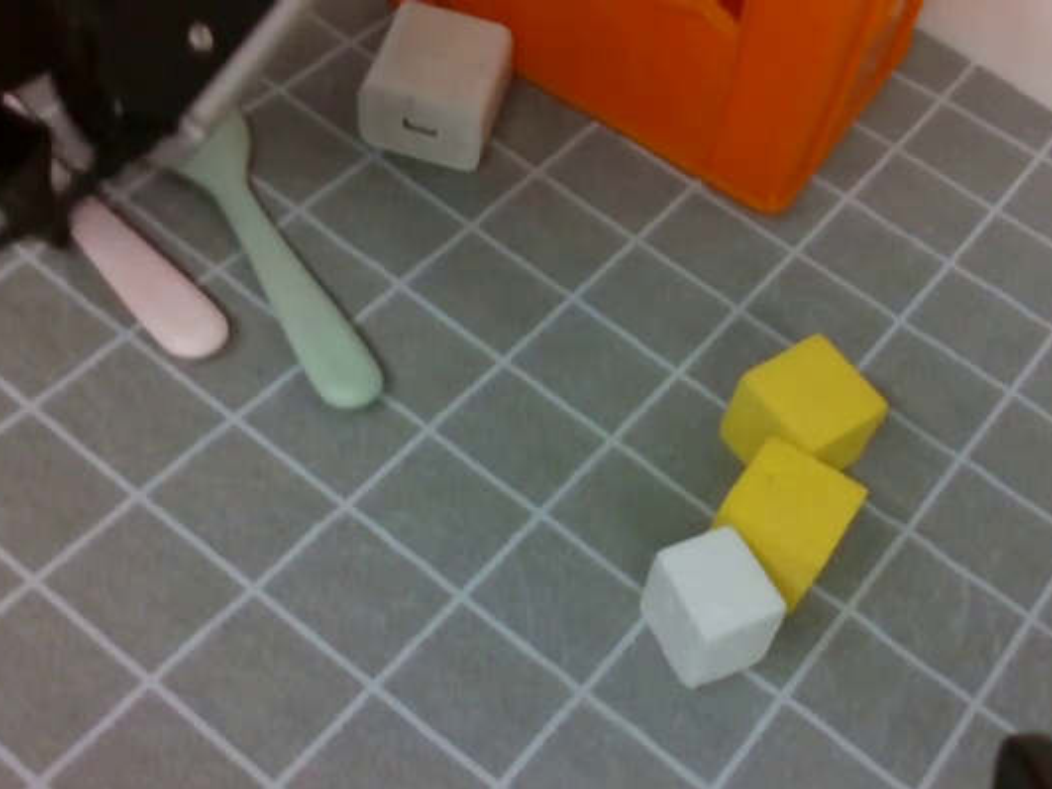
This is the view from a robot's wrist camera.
1. Sorting the handle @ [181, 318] and the white cube @ [714, 609] by pixel row counted from the top, smallest first, which ends up first in the list: the white cube @ [714, 609] or the handle?
The handle
2. The handle gets reached by a sideways scan starting at the image centre if the scan goes which way, left or right?
Left
3. Seen from the reverse side of a transparent slide of this photo, which side of the white cube @ [714, 609] is the handle on: left or right?
Right
4. If you scatter-plot the objects' pixel coordinates on matplotlib's default y-up axes without inverting them, which of the handle or the white cube @ [714, 609] is plotted lower?
The handle
